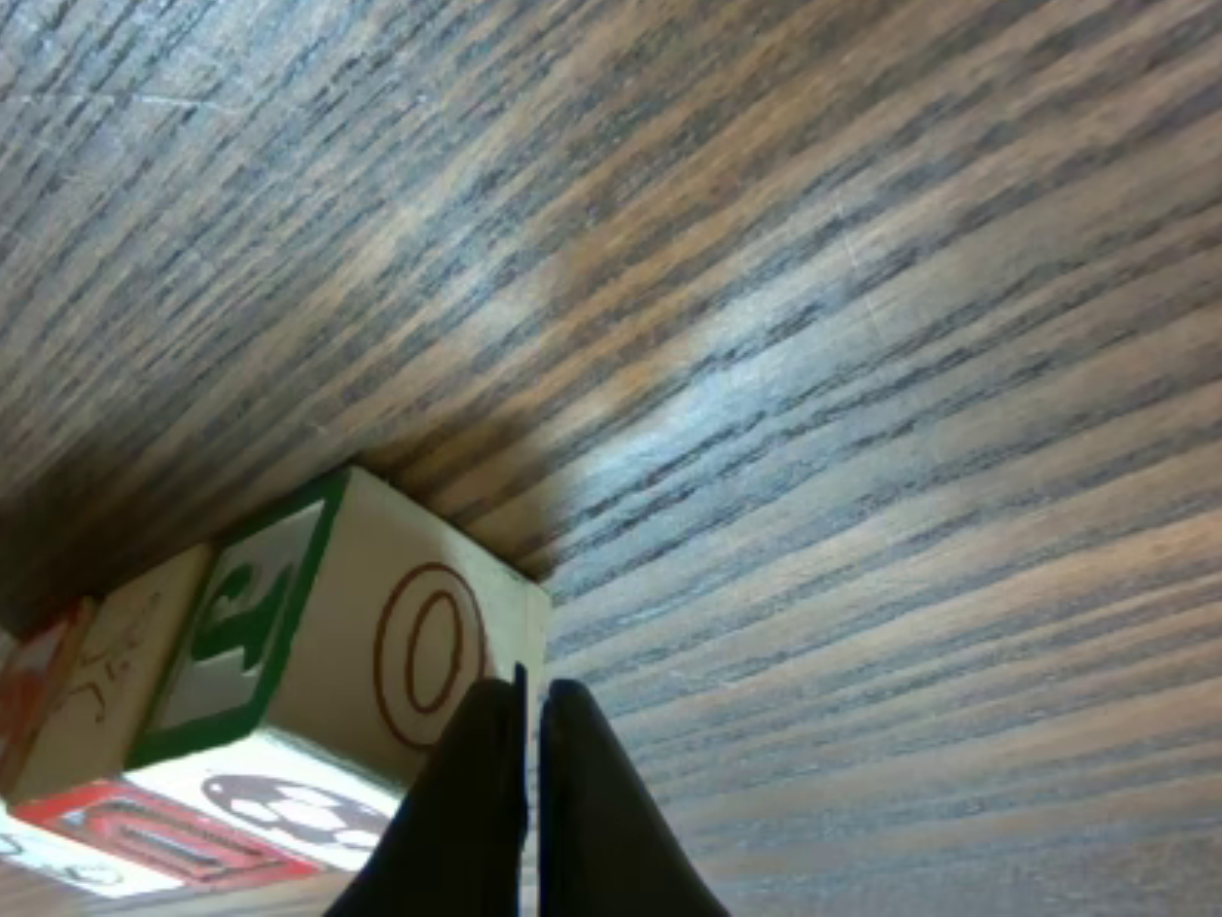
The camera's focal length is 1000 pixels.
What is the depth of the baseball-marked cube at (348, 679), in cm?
10.4
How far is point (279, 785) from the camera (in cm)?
9.5
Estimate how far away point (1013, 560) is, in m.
0.100
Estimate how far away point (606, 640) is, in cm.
12.4
